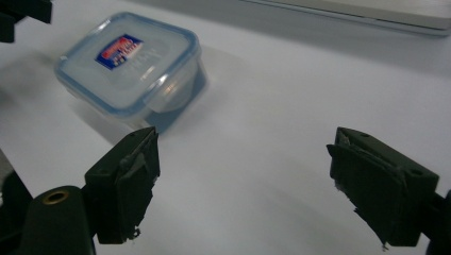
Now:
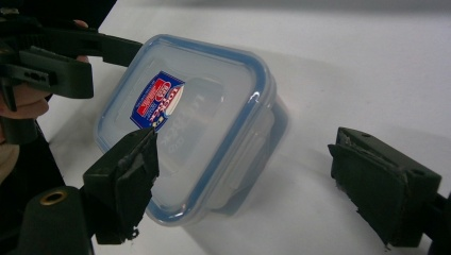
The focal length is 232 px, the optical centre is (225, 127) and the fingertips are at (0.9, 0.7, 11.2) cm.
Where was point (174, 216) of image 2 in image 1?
[122, 112]
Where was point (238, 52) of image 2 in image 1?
[182, 29]
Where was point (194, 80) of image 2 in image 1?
[149, 40]
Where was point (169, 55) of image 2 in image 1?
[132, 25]
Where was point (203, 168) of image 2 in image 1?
[148, 86]
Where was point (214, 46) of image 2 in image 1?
[166, 24]
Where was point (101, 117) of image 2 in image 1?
[64, 58]
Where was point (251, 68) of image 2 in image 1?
[188, 38]
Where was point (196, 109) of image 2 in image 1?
[149, 56]
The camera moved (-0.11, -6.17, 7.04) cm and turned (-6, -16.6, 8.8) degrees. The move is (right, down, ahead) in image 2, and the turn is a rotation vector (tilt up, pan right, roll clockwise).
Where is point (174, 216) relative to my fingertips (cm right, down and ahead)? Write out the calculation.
In image 1: (122, 112)
Lens distortion: small
Without the rotation = (122, 112) rotated by (6, 16.6, -8.8) degrees = (192, 99)
Disparity in y = 99 - 216 = -117 px
Pixels from centre = 99 - 127 = -28 px
Depth = (focal length * move down - pixels from centre * move ahead) / disparity = (232 * (-6.17) - (-28) * 7.04) / (-117) = (-1431.44 - (-197.12)) / (-117) = -1234.32 / (-117) = 10.5 cm
Right of the camera = (x - centre x) * depth / focal length = (174 - 225) * 10.5 / 232 = -2.3 cm
Down from the camera = (y - centre y) * depth / focal length = (216 - 127) * 10.5 / 232 = 4.0 cm
Offset = (right, down, depth) - fingertips = (-2.3, 4.0, 10.5) - (0.9, 0.7, 11.2) = (-3.2, 3.3, -0.7) cm
If I closed now, would that point be between the fingertips? no
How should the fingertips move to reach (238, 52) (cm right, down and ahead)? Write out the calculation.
In image 1: (182, 29)
Lens distortion: small
Without the rotation = (182, 29) rotated by (6, 16.6, -8.8) degrees = (232, 4)
Disparity in y = 4 - 52 = -48 px
Pixels from centre = 4 - 127 = -123 px
Depth = (focal length * move down - pixels from centre * move ahead) / disparity = (232 * (-6.17) - (-123) * 7.04) / (-48) = (-1431.44 - (-865.92)) / (-48) = -565.52 / (-48) = 11.8 cm
Right of the camera = (x - centre x) * depth / focal length = (238 - 225) * 11.8 / 232 = 0.7 cm
Down from the camera = (y - centre y) * depth / focal length = (52 - 127) * 11.8 / 232 = -3.8 cm
Offset = (right, down, depth) - fingertips = (0.7, -3.8, 11.8) - (0.9, 0.7, 11.2) = (-0.2, -4.5, 0.6) cm
If I closed now, would that point be between the fingertips? no
